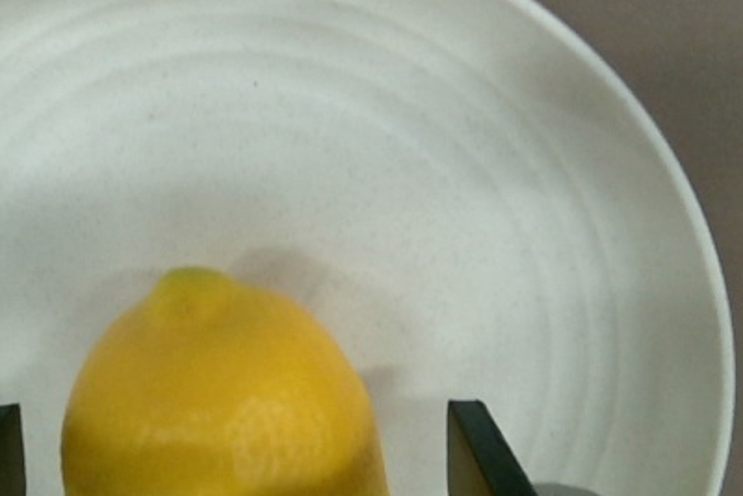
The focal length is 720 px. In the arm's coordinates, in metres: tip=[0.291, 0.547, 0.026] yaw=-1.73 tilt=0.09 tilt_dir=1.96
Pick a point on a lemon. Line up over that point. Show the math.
Lemon: at (227, 448)
Where the gripper would land: (236, 415)
Error right in the image ≈ 0.003 m
Error up in the image ≈ 0.011 m (as if seen from straight overhead; perspective puts the point's pixel below the landing spot)
Image right, in the arm's axes = (cos(yaw), sin(yaw)) = (cos(-1.73), sin(-1.73)) = (-0.159, -0.987)
Image up, in the arm's axes = (-sin(yaw), cos(yaw)) = (0.987, -0.159)
Move = error right × image right + error up × image up = 0.003 × (-0.159, -0.987) + 0.011 × (0.987, -0.159) = (0.010, -0.005) m
New position = tip + move = (0.291, 0.547) + (0.010, -0.005) = (0.301, 0.542) m
Length of the move = √(0.010² + (-0.005)²) = 0.011 m
Already lined up (within 0.02 m)? 0.011 < 0.02, so yes
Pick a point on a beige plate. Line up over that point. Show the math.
Beige plate: at (242, 130)
Where the gripper would land: (236, 415)
Error right in the image ≈ 0.001 m
Error up in the image ≈ 0.063 m
Image right, in the arm's axes = (cos(yaw), sin(yaw)) = (cos(-1.73), sin(-1.73)) = (-0.159, -0.987)
Image up, in the arm's axes = (-sin(yaw), cos(yaw)) = (0.987, -0.159)
Move = error right × image right + error up × image up = 0.001 × (-0.159, -0.987) + 0.063 × (0.987, -0.159) = (0.062, -0.011) m
New position = tip + move = (0.291, 0.547) + (0.062, -0.011) = (0.353, 0.536) m
Length of the move = √(0.062² + (-0.011)²) = 0.063 m
Already lined up (within 0.02 m)? 0.063 ≥ 0.02, so no
